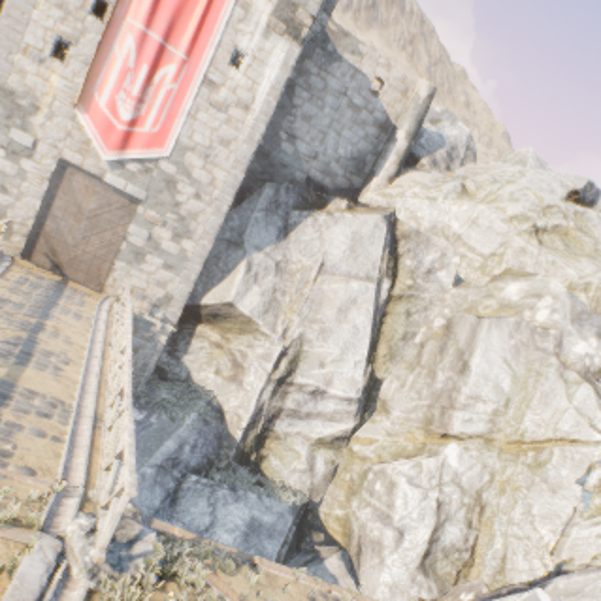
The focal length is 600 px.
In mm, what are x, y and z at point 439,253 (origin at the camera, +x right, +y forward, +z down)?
(6474, 28034, -1985)

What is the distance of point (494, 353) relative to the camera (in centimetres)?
2303

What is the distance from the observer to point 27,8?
23001 millimetres

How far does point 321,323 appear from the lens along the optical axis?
85.9ft

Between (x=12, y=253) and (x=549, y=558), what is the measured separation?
2195 cm

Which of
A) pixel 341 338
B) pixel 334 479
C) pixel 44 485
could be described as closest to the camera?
pixel 44 485

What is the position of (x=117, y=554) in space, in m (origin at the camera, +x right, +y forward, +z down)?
(-2.47, 7.93, 3.47)

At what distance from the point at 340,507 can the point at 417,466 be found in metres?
3.81

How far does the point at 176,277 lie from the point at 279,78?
863cm

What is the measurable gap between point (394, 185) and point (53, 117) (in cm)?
1427

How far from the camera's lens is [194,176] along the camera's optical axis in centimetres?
2515

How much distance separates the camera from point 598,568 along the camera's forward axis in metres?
16.5

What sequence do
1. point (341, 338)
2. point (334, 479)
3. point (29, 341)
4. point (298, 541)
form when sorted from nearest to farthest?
1. point (29, 341)
2. point (298, 541)
3. point (334, 479)
4. point (341, 338)

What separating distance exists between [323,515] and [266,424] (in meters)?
4.37

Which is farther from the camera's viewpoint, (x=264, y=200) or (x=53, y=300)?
(x=264, y=200)

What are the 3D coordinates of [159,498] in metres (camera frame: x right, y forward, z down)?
(-5.16, 21.76, 7.34)

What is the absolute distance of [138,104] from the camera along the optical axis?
24074mm

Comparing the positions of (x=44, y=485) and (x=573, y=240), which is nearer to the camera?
(x=44, y=485)

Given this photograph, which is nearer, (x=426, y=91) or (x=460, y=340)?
(x=460, y=340)

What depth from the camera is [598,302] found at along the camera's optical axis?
83.7 ft

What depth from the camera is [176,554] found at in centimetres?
852

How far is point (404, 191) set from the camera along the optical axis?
1145 inches

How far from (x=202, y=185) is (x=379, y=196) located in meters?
8.56
